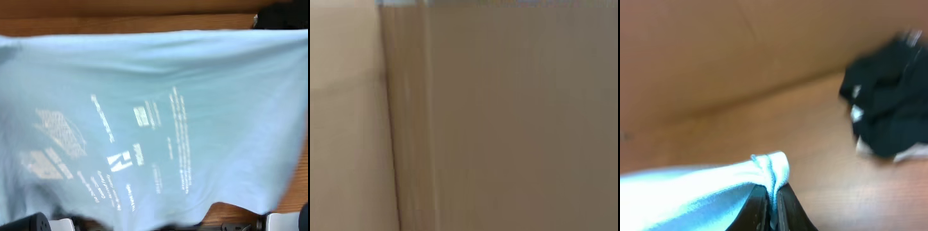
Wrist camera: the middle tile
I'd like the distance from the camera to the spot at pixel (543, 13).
Maybe 52.2 cm.
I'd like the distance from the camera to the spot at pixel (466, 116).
Maybe 61.7 cm.
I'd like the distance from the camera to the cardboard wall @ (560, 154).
Maybe 55.8 cm.
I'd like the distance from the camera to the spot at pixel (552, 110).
Maybe 54.6 cm.
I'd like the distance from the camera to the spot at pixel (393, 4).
Maybe 62.7 cm.
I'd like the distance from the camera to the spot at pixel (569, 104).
Maybe 53.4 cm.
